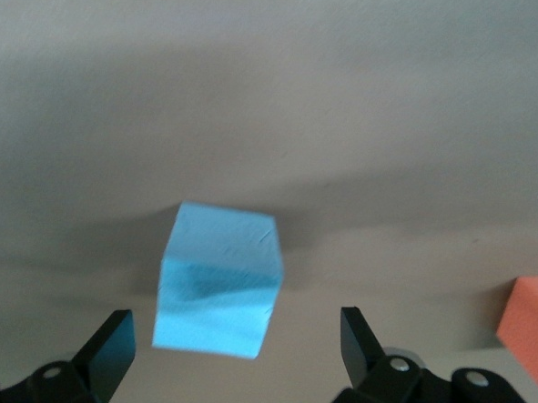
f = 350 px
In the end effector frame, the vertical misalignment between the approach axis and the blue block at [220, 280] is 16 millimetres up.
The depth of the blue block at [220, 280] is 162 millimetres.
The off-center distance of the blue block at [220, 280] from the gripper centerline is 8 millimetres to the left.
